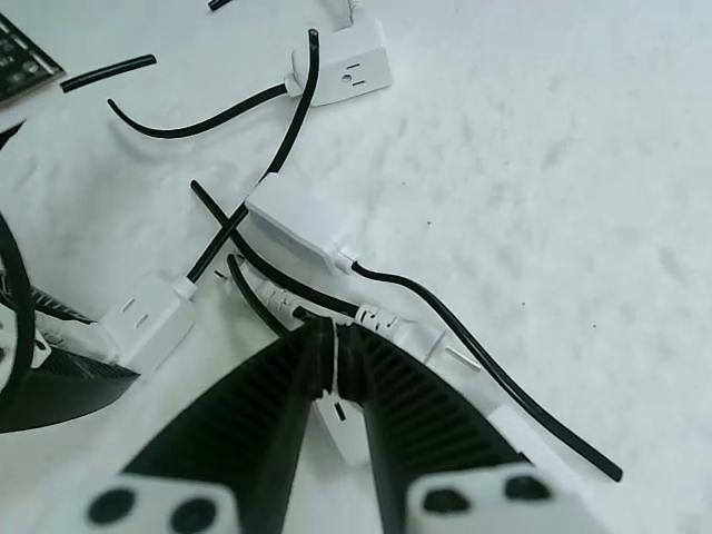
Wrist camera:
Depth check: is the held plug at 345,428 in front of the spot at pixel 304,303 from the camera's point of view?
yes
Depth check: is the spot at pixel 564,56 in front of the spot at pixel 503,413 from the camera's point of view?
no
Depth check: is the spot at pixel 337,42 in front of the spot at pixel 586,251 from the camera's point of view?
no
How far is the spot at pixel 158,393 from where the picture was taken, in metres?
0.223 meters
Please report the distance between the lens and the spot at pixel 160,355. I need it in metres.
0.228 meters
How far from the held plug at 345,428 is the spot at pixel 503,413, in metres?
0.055 meters
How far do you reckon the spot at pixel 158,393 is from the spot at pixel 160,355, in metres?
0.017 meters
